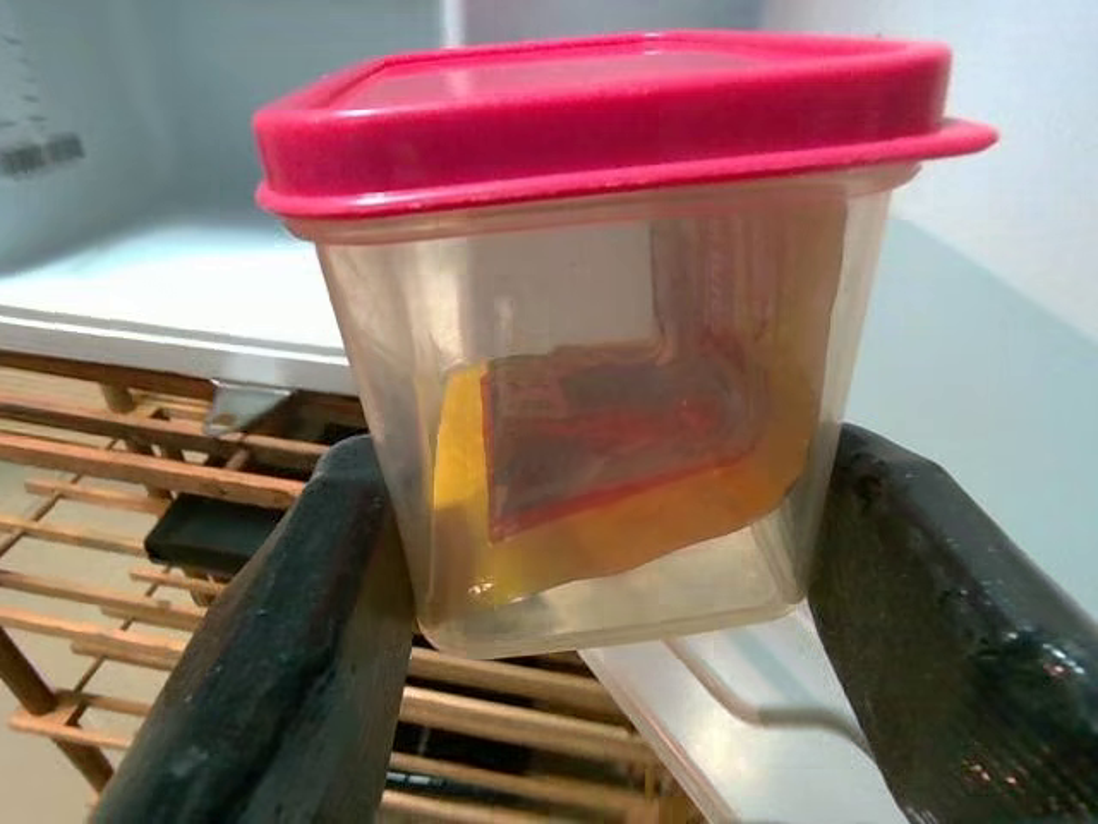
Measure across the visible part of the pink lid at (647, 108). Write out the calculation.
Actual size ~ 5.8 cm
Edges: (261, 149), (946, 78)
Size in the image = sqrt((946 - 261)**2 + (149 - 78)**2) = 689 px
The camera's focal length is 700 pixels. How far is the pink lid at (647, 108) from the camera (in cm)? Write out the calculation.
Distance = focal length * actual size / size in the image = 700 * 5.8 / 689 = 5.9 cm
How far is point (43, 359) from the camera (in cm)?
37.6
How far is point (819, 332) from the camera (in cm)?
7.2
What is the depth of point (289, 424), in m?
0.364
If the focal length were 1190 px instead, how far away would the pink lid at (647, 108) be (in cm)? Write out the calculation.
Distance = focal length * actual size / size in the image = 1190 * 5.8 / 689 = 10.0 cm
